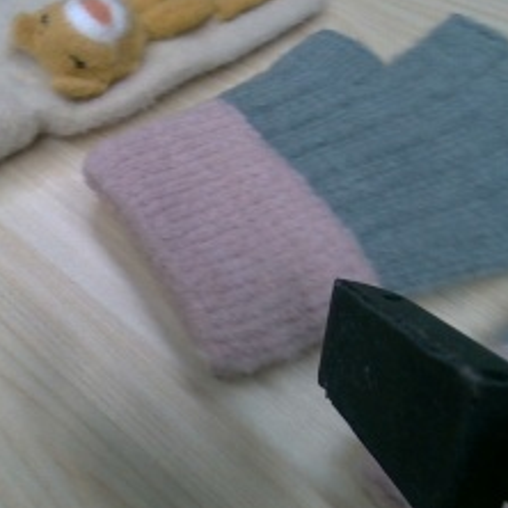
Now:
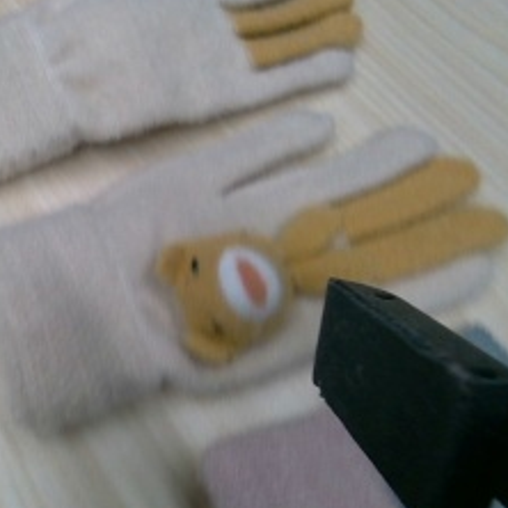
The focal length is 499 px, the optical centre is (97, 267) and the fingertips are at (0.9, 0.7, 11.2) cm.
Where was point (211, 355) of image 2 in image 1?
[78, 87]
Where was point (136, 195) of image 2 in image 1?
out of view
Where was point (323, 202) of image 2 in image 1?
out of view
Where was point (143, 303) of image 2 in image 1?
[9, 73]
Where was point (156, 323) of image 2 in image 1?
[23, 83]
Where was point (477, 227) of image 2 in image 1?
out of view
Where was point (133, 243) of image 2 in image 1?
out of view
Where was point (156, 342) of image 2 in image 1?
[27, 95]
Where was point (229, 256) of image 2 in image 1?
out of view
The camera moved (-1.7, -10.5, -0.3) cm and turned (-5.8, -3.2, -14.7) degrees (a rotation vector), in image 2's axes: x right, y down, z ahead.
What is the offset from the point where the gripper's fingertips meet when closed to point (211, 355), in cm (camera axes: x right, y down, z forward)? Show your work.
Match in image 1: (78, 87)
Lens distortion: small
Corrected for the turn = (78, 87) rotated by (5.8, 3.2, 14.7) degrees = (160, 32)
Shift in y = 32 - 355 = -323 px
Pixels from centre = 32 - 267 = -235 px
Depth = (focal length * move down - pixels from centre * move ahead) / shift = (499 * (-10.5) - (-235) * (-0.3)) / (-323) = (-5239.5 - 70.5) / (-323) = -5310 / (-323) = 16.4 cm
Right of the camera = (x - centre x) * depth / focal length = (211 - 97) * 16.4 / 499 = 3.7 cm
Down from the camera = (y - centre y) * depth / focal length = (355 - 267) * 16.4 / 499 = 2.9 cm
From the fingertips = (right, down, depth) - fingertips = (3.7, 2.9, 16.4) - (0.9, 0.7, 11.2) = (2.8, 2.2, 5.2) cm
Is that point where the fingertips would close? no
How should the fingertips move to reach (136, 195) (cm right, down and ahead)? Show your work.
Match in image 1: out of view, so can't triangulate
Depth ~ 19.8 cm
Right of the camera = (x - centre x) * depth / focal length = (136 - 97) * 19.8 / 499 = 1.5 cm
Down from the camera = (y - centre y) * depth / focal length = (195 - 267) * 19.8 / 499 = -2.9 cm
From the fingertips = (right, down, depth) - fingertips = (1.5, -2.9, 19.8) - (0.9, 0.7, 11.2) = (0.6, -3.6, 8.6) cm
Is that point where the fingertips would close? no
